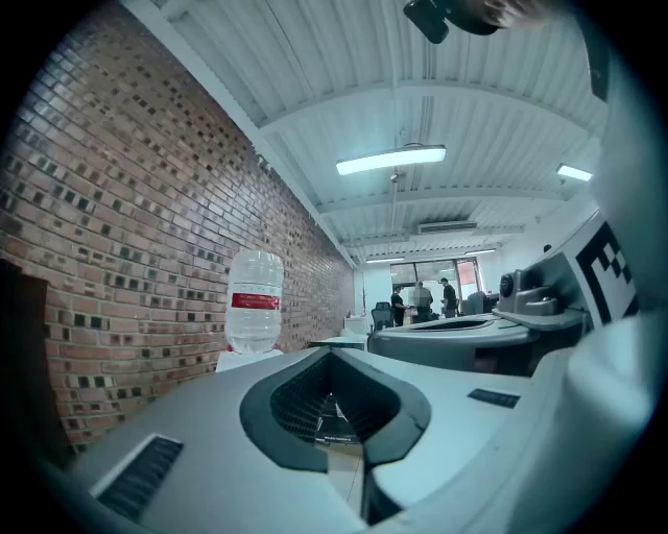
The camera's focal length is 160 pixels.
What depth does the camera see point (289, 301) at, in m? About 1.55 meters.
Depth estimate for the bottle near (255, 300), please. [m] About 0.54 meters.
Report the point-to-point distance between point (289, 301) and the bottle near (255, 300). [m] About 1.06 meters.
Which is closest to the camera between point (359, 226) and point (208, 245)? Point (208, 245).
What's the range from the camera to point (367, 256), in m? About 4.56 meters.
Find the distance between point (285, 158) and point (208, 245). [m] About 1.54 meters.
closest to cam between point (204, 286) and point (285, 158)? Point (204, 286).
